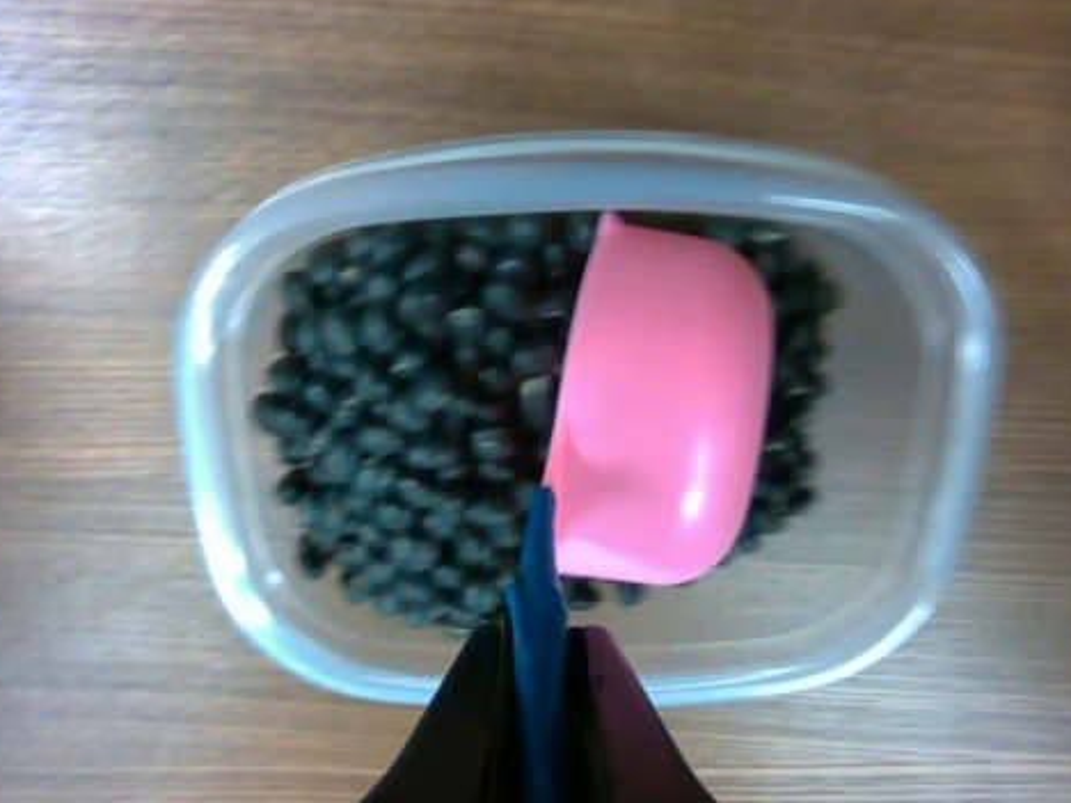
- If a marble started at the bowl located at column 797, row 616 and rolled straight toward the left edge of the photo, would it cross the photo's centre line?
- yes
- Suppose you stand behind the camera facing the same way. Which shoulder, left or right, is the bowl located at column 797, row 616 farther from?
- left
